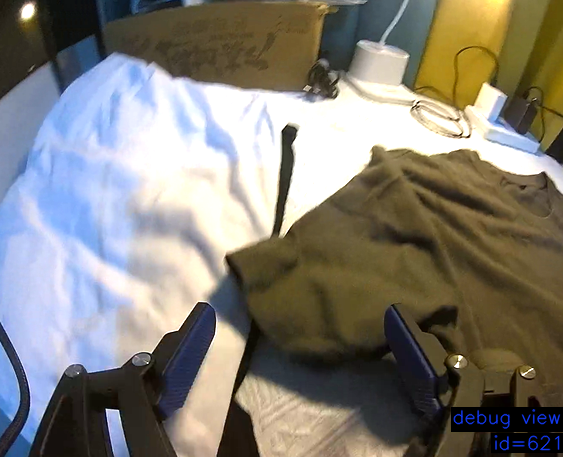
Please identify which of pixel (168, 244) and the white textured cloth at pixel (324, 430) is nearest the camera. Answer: the white textured cloth at pixel (324, 430)
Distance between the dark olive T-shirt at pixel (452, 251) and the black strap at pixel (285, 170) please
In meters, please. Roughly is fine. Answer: 0.15 metres
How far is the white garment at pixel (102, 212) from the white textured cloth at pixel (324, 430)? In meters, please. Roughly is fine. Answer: 0.18 metres
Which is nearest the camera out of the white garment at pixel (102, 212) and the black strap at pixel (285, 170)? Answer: the white garment
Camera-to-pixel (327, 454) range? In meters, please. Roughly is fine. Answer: 0.10 metres
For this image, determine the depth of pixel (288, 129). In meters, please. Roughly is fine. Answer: 0.26 metres
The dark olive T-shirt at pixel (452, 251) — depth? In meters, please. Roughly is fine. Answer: 0.17 metres
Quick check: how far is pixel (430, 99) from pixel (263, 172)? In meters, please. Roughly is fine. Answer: 0.39 metres
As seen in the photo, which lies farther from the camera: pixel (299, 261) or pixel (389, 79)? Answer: pixel (389, 79)
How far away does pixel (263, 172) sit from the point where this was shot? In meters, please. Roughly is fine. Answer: 0.19 metres
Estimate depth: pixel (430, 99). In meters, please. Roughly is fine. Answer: 0.38 metres
